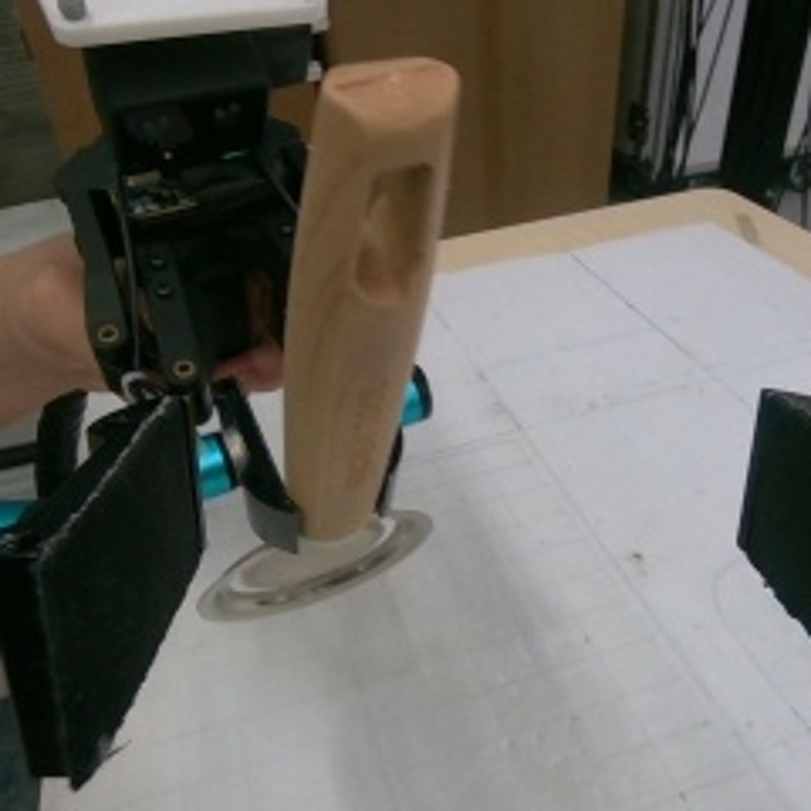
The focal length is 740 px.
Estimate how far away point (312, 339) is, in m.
0.110
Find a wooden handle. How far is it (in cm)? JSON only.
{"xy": [383, 130], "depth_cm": 8.0}
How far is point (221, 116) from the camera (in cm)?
19.9
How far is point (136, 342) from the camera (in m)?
0.189
